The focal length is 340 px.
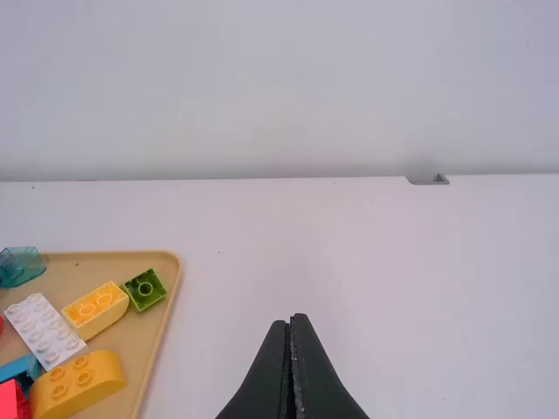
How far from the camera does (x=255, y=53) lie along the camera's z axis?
0.488 meters

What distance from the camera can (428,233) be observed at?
1.441ft

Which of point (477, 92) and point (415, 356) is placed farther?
point (477, 92)

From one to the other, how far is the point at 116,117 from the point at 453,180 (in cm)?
55.2

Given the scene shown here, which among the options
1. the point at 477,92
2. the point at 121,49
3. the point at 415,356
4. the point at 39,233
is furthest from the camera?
the point at 477,92

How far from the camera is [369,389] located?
0.270m

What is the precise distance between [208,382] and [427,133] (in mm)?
494

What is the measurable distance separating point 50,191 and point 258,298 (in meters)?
0.401

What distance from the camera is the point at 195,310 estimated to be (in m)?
0.335

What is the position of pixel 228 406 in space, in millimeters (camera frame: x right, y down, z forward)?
(-9, 31, 54)

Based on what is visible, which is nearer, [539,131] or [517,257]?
[517,257]

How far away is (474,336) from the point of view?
0.311 meters

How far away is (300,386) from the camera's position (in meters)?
0.060

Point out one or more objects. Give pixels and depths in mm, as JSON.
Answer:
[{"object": "white block", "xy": [45, 330], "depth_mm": 297}, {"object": "small dark green block", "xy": [145, 289], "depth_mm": 340}, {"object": "curved yellow block", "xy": [79, 385], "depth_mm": 246}]

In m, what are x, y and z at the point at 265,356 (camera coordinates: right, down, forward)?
(-0.005, 0.030, 0.070)

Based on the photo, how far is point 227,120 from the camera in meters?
0.540

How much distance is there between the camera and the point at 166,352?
0.297 metres

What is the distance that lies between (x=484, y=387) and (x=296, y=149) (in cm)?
41.3
